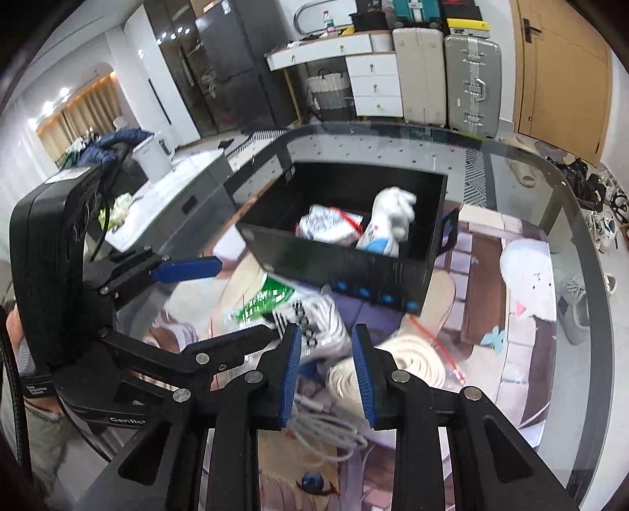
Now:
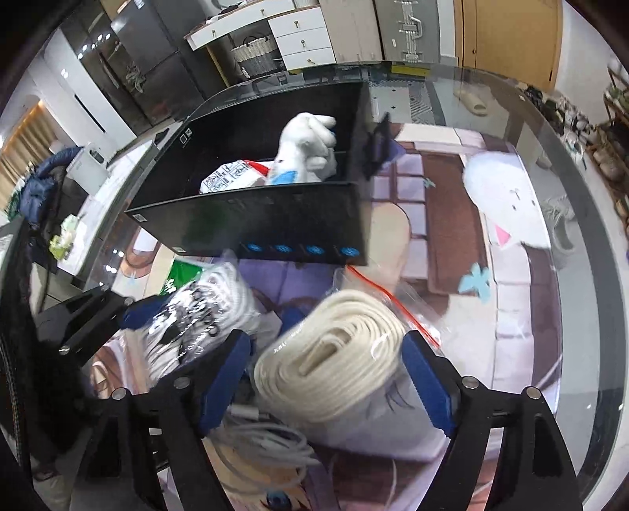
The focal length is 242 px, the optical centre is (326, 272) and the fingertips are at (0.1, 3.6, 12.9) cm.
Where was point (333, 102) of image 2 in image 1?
[418, 185]
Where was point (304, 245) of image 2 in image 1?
[381, 293]
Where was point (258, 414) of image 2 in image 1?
[322, 407]
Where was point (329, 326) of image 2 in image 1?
[394, 356]
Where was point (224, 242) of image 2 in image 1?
[316, 274]
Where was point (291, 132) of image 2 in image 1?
[385, 205]
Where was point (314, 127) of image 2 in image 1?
[402, 204]
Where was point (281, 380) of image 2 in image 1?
[349, 385]
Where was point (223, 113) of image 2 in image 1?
[326, 165]
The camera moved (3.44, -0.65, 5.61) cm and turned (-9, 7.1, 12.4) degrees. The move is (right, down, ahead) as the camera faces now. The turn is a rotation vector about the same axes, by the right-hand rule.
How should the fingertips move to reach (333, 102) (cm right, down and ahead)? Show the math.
Match in image 1: (418, 185)
Lens distortion: too large to triangulate
Depth ≈ 15.0 cm
Right of the camera ≈ 0.6 cm
Down from the camera ≈ -12.8 cm
Offset = (right, down, depth) - fingertips = (0.6, -12.8, 15.0) - (0.1, 3.6, 12.9) = (0.5, -16.4, 2.1) cm
Between the fingers? no
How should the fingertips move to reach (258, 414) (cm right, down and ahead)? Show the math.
Match in image 1: (322, 407)
Lens distortion: too large to triangulate
Depth ≈ 11.8 cm
Right of the camera ≈ -3.9 cm
Down from the camera ≈ 8.2 cm
Offset = (right, down, depth) - fingertips = (-3.9, 8.2, 11.8) - (0.1, 3.6, 12.9) = (-4.0, 4.6, -1.1) cm
Between the fingers? no
